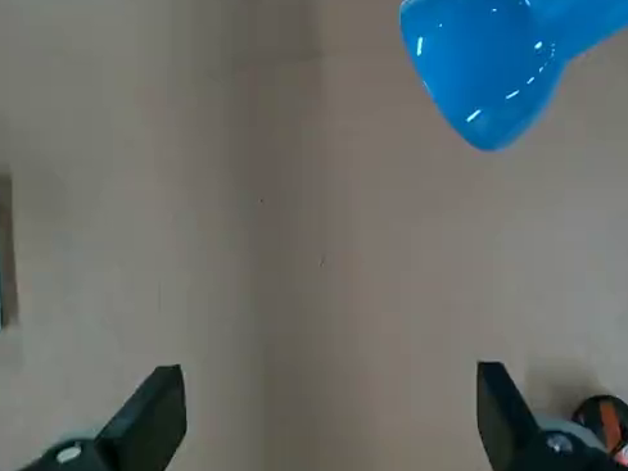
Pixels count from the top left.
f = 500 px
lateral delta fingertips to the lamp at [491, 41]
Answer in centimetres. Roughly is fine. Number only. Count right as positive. 8
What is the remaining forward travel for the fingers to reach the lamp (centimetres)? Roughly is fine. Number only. 12
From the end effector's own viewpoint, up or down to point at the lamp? up
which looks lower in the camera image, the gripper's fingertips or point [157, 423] point [157, 423]
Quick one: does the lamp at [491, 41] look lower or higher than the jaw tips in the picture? higher
